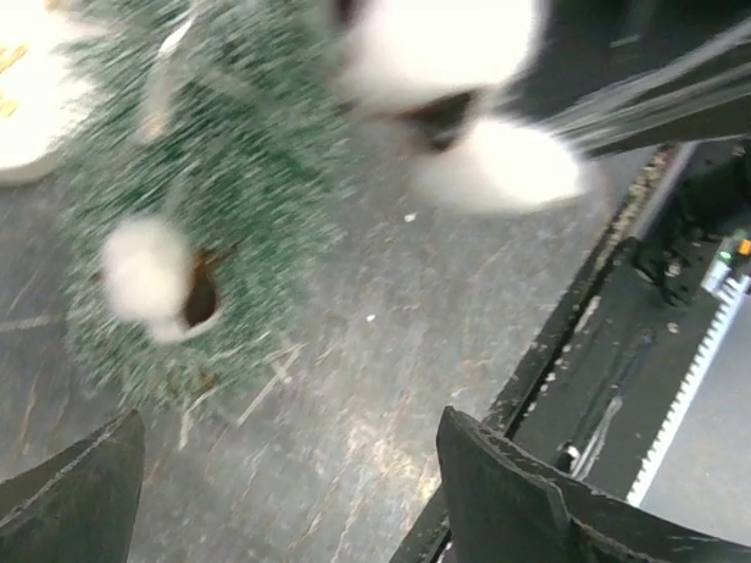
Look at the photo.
[request] In which direction, left or right, would the white cotton ornament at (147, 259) need to slide to be horizontally centred in this wrist-camera image?
[reply] right
[request] is the cotton boll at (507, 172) on the right of the claw?
[reply] yes
[request] With the cotton boll as the destination, does the white cotton ornament travel closer to the camera or farther from the camera?
[reply] closer
